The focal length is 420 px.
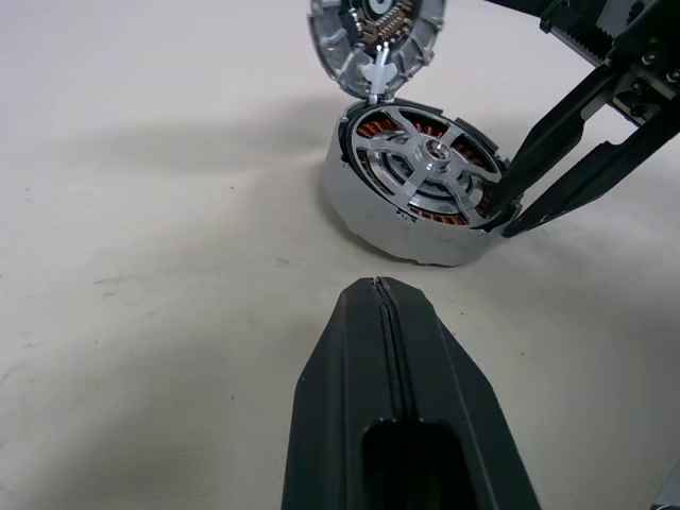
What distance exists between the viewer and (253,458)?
11.1cm

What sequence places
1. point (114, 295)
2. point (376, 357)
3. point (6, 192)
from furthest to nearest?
point (6, 192) → point (114, 295) → point (376, 357)

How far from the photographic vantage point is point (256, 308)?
5.92 inches

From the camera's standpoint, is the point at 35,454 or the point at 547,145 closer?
the point at 35,454

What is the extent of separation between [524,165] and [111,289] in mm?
168

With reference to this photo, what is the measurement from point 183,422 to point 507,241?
16.1 cm

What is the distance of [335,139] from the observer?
184 millimetres

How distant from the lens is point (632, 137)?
159 millimetres

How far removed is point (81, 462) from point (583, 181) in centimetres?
18.9

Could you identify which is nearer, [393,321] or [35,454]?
[393,321]

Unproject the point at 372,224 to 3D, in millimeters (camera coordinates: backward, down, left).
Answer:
(-173, -14, -13)

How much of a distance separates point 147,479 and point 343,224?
12.7 centimetres

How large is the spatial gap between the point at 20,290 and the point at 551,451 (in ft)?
0.597

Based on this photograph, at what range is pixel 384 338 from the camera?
6.9cm

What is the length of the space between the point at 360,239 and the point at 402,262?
2.2cm

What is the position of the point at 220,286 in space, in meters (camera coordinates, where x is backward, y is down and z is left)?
(-0.156, 0.010, 0.045)

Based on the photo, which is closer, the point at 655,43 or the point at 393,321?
the point at 393,321

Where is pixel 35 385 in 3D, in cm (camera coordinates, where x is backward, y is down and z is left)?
(-11.9, 3.7, 8.8)

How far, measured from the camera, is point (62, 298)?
14.3 cm

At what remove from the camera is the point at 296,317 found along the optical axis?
150mm

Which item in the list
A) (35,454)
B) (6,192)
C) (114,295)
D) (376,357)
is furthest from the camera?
(6,192)

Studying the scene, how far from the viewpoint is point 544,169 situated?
17.4cm

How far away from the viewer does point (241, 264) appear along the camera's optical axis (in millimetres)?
167
